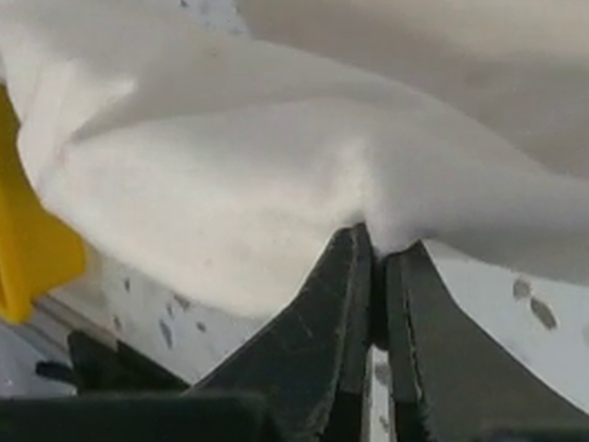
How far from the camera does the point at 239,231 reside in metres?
0.179

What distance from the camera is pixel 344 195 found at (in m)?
0.148

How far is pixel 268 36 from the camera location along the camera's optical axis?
0.394 m

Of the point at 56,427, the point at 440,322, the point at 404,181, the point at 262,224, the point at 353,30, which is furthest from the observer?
the point at 353,30

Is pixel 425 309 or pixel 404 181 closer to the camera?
pixel 425 309

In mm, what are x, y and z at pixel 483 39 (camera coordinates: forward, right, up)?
(300, 66, 64)

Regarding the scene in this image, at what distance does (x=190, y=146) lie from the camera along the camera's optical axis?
0.620 ft

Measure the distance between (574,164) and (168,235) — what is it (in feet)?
0.454

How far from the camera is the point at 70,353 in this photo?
0.724m

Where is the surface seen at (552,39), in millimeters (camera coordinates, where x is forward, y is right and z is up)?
(276, 84, 59)

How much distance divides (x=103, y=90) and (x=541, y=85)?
14.4cm

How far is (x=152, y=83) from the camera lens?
21.9cm

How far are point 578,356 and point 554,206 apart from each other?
0.634 feet

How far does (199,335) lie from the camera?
567mm

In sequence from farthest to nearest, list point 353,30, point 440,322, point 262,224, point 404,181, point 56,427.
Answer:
1. point 353,30
2. point 262,224
3. point 404,181
4. point 440,322
5. point 56,427

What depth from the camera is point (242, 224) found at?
17.7 cm

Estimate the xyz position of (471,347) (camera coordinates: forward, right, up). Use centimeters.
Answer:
(9.3, 1.9, -1.3)

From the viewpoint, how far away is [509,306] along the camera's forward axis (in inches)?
13.60

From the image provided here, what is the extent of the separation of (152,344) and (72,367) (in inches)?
4.79

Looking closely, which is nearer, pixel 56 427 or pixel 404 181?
pixel 56 427

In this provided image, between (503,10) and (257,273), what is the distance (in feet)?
0.522

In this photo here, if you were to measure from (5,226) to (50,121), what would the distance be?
0.393 metres
